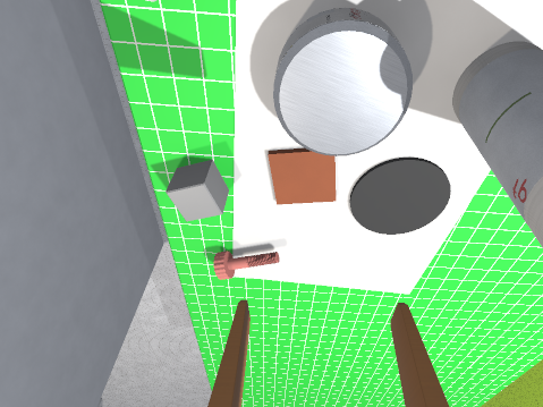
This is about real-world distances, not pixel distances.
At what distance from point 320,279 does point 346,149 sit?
199mm

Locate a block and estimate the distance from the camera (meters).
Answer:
(198, 191), 0.269 meters

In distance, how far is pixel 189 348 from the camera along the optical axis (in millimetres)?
1998

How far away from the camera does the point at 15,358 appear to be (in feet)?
2.131

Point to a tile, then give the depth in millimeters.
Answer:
(302, 176), 285 millimeters

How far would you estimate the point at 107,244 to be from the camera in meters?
0.955

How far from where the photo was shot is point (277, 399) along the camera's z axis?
65.4 cm

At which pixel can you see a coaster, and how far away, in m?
(400,195), 0.291 m

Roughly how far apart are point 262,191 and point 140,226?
953 mm

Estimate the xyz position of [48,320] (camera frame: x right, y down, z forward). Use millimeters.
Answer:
(-461, 244, 734)

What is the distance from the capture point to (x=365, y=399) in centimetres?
62.9

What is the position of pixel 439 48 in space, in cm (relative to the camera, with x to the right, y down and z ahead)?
(10.8, -9.9, 21.6)

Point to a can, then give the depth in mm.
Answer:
(341,83), 202 mm

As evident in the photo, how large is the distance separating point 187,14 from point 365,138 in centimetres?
13.5

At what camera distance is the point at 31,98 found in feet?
2.196

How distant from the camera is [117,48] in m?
0.238

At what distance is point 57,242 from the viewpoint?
2.472 feet

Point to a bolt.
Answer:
(229,264)
